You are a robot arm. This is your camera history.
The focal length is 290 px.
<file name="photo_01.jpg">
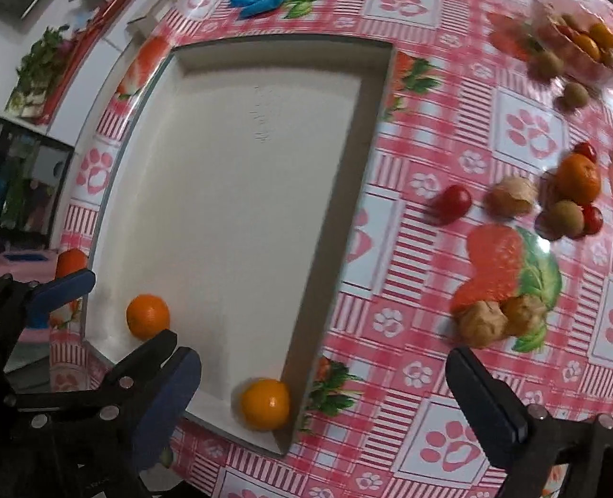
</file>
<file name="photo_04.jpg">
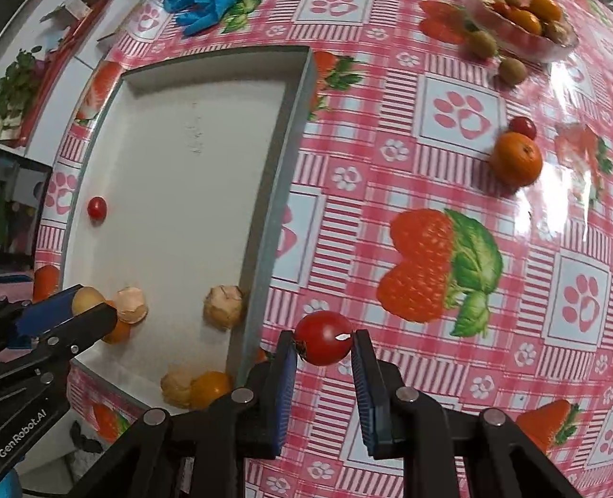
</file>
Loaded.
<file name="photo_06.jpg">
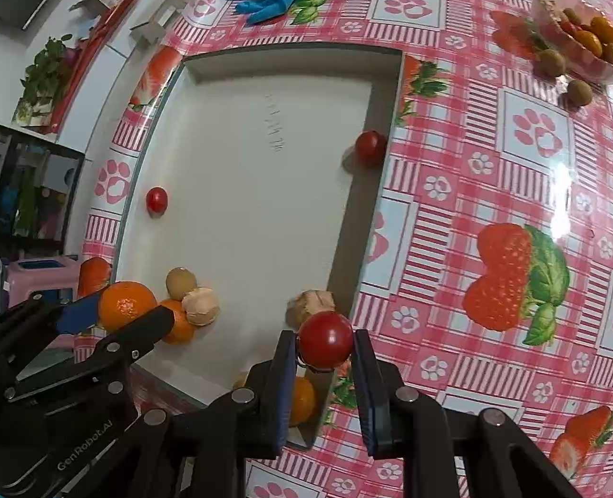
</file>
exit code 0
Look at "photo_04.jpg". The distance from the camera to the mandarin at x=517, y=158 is six inches.
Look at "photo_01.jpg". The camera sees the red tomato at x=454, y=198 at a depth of seven inches.
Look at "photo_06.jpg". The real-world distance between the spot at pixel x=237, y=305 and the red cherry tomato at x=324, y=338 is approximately five inches.
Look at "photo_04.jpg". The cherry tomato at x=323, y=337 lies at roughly four inches from the camera.
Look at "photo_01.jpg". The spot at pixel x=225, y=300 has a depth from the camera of eight inches.
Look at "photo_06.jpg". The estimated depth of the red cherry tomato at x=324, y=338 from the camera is four inches.
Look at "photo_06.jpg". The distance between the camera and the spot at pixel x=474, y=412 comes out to six inches.
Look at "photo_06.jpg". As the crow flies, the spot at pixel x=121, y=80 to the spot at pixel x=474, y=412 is seventy-two inches.
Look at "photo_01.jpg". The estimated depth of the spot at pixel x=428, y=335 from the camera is seven inches.
